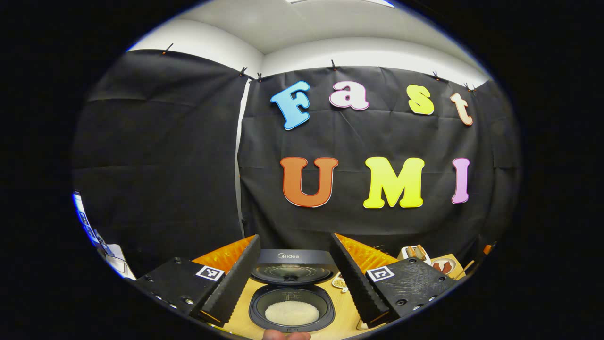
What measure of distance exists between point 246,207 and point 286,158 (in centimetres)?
43.7

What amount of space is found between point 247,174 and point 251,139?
26.2 centimetres

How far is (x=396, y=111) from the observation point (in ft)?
2.333

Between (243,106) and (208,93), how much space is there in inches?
12.15

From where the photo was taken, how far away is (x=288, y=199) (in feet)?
2.742

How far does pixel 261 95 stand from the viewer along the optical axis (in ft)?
3.143

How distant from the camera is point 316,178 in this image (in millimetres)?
814

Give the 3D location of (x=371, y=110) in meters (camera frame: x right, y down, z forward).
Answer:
(0.416, -0.401, 0.755)

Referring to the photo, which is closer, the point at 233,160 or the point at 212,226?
the point at 212,226

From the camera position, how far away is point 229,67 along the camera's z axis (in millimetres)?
768

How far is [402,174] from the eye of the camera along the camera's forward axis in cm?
69.3

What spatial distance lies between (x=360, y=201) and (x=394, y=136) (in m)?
0.458

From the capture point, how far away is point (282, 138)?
89.1 centimetres

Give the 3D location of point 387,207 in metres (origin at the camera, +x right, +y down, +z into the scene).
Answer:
(0.470, 0.225, 0.701)

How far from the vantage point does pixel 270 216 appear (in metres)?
0.846

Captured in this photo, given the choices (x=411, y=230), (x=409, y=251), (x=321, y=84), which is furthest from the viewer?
(x=321, y=84)

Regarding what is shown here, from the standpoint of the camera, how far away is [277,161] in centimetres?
88.4

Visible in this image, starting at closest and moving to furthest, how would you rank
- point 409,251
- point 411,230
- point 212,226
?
point 409,251
point 411,230
point 212,226

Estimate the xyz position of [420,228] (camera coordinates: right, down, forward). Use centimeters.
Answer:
(68.8, 38.0, 59.9)

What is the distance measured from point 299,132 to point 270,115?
261 millimetres

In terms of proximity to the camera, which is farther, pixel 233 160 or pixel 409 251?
pixel 233 160

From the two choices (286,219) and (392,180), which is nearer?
(392,180)

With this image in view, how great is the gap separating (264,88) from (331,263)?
120.8 cm
